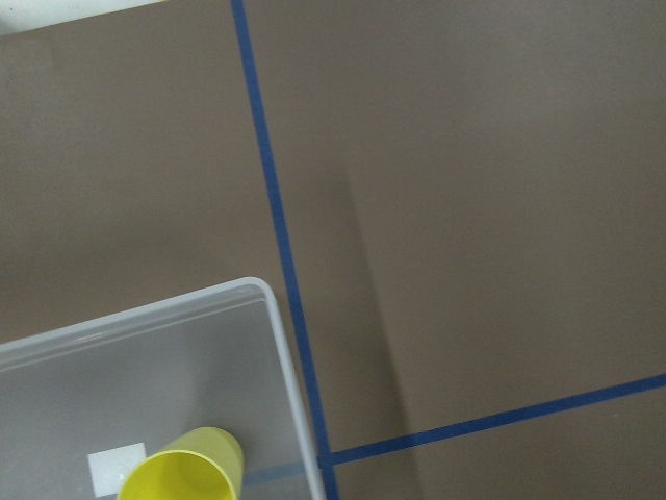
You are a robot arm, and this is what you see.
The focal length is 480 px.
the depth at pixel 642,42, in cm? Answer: I'd estimate 41.5 cm.
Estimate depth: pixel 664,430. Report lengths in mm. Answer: The camera is 397 mm from pixel 664,430.
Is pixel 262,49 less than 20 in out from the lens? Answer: yes
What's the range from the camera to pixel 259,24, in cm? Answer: Its depth is about 40.5 cm.
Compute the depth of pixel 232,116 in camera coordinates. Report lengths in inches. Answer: Depth: 15.7 in.
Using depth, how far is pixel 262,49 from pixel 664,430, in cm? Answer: ~45.9 cm
